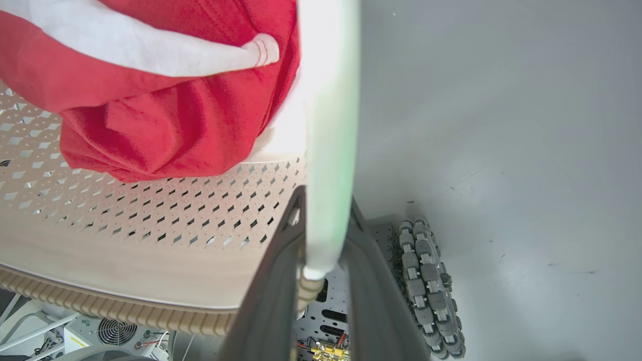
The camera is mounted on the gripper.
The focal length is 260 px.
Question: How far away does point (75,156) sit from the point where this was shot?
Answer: approximately 22.5 centimeters

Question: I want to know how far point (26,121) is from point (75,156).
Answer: approximately 6.7 centimeters

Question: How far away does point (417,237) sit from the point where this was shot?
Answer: approximately 33.3 centimeters

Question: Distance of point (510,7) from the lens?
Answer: approximately 31.6 centimeters

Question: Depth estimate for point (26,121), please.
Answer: approximately 22.9 centimeters

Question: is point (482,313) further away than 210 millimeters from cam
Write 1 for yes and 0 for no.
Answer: 1

